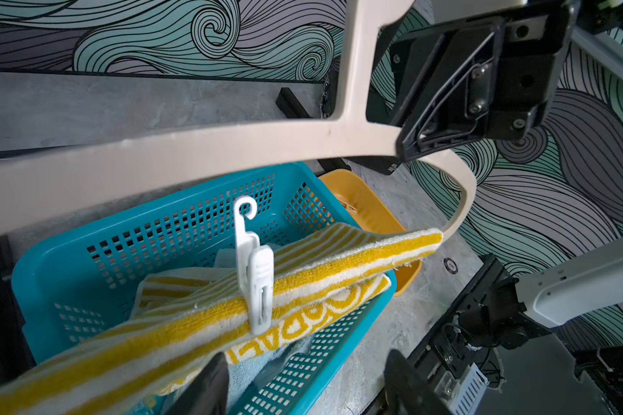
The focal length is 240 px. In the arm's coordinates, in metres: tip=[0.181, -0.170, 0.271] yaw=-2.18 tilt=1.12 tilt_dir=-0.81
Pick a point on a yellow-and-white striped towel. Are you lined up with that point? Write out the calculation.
Yellow-and-white striped towel: at (341, 265)
Going straight down, the gripper lands at: (225, 389)
Offset right in the picture ≈ 0.037 m
Offset up in the picture ≈ 0.056 m
Picture right, in the arm's axes = (cos(yaw), sin(yaw)) = (cos(-2.18), sin(-2.18)) = (-0.572, -0.820)
Picture up, in the arm's axes = (-sin(yaw), cos(yaw)) = (0.820, -0.572)
Move = offset right * picture right + offset up * picture up = 0.037 * (-0.572, -0.820) + 0.056 * (0.820, -0.572) = (0.025, -0.062) m
Goal = tip + move = (0.181, -0.170) + (0.025, -0.062) = (0.206, -0.232) m
Length of the move = sqrt(0.025^2 + (-0.062)^2) = 0.067 m
Lined up (within 0.02 m)? 0.067 >= 0.02, so no
